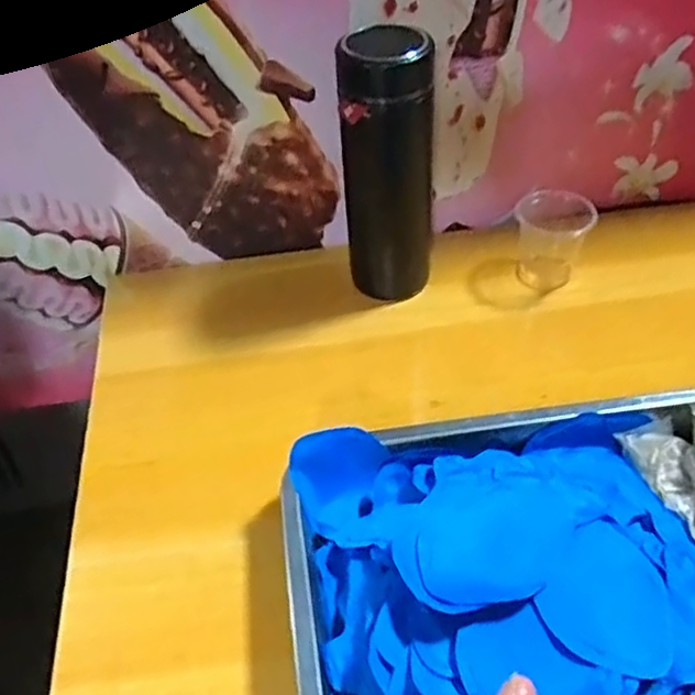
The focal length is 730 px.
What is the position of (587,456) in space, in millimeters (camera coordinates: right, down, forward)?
(162, 74, 493)

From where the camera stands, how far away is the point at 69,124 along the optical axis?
2.073ft

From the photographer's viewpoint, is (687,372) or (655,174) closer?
(687,372)

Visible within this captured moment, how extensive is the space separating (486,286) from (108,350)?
34.3 cm

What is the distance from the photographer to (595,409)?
0.50m

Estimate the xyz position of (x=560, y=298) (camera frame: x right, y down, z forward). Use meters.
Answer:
(0.190, -0.044, 0.654)

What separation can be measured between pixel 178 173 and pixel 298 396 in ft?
0.78

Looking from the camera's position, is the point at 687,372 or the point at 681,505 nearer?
the point at 681,505

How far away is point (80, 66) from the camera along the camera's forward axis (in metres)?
0.60

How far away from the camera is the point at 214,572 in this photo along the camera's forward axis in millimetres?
464

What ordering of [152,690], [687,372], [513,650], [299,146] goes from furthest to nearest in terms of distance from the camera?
[299,146]
[687,372]
[152,690]
[513,650]

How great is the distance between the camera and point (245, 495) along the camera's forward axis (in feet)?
1.64

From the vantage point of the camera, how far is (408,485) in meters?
0.46

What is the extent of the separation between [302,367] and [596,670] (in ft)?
1.12

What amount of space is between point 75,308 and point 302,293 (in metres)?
0.25

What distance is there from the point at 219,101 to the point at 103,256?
196 millimetres

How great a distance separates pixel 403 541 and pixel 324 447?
95 mm

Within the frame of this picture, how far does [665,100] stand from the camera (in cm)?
71.3

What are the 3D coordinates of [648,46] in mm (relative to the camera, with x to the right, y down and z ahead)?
(277, -277, 674)

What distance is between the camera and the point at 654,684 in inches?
14.33

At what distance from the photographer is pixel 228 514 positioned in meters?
0.49

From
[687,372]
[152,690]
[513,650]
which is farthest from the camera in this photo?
[687,372]

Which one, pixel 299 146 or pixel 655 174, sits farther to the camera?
pixel 655 174
